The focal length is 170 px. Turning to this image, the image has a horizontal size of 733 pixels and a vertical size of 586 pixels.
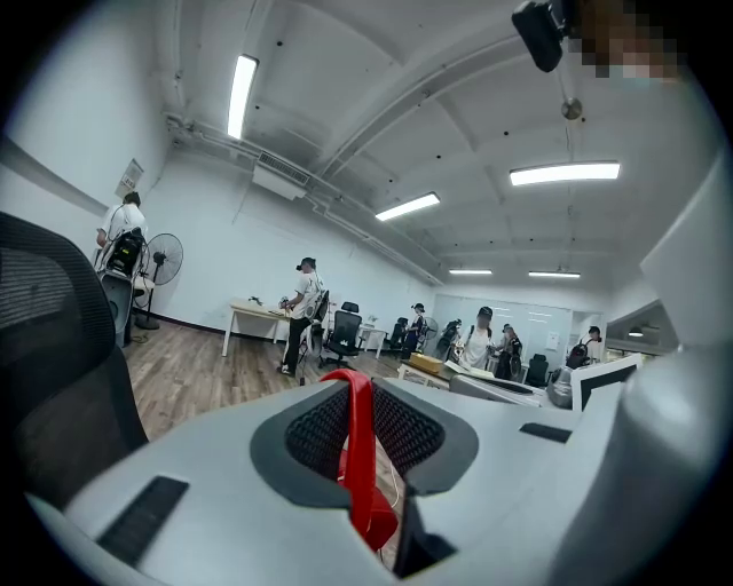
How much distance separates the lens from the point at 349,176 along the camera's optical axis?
3096mm

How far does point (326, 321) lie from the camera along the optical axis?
376.7 cm

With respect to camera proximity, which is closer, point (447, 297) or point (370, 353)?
point (370, 353)

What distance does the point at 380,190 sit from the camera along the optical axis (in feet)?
11.048

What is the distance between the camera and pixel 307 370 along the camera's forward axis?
2500 millimetres

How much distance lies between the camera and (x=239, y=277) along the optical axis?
2766mm

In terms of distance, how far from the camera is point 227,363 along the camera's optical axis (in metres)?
1.816

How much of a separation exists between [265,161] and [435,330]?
251.69 inches

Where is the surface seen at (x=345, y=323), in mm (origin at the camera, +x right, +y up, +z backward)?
(-343, -578, -3165)

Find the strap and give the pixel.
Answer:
(357, 458)

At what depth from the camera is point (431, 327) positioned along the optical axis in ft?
19.234

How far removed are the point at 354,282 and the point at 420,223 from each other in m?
2.365

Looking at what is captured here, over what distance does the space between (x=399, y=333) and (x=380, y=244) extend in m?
2.557

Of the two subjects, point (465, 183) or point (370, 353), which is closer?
point (465, 183)

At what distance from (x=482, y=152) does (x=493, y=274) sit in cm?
426.9

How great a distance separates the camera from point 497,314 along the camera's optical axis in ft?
14.635

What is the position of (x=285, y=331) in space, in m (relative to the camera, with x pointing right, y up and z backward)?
(-1.632, -0.819, -3.390)

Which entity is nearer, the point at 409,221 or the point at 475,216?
the point at 475,216
